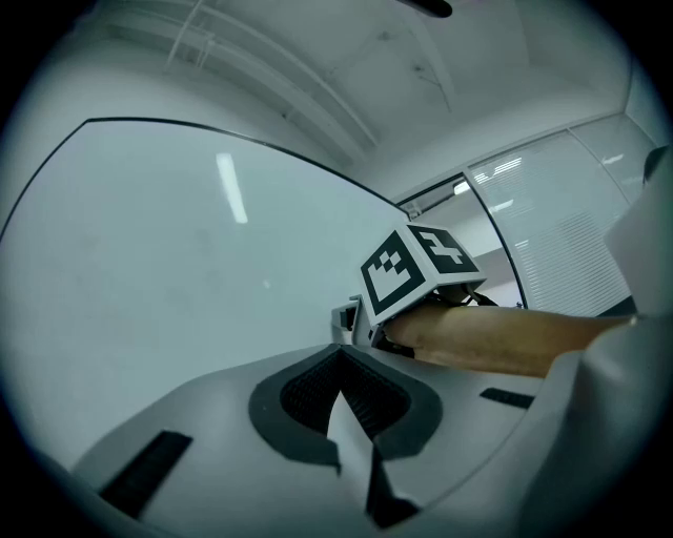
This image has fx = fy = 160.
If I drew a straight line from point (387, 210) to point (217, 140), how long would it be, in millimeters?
521
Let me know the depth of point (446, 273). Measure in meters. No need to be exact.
0.09
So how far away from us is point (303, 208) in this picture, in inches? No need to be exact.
12
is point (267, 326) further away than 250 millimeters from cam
No.
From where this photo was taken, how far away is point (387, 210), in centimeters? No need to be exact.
51
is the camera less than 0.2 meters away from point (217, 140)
No.
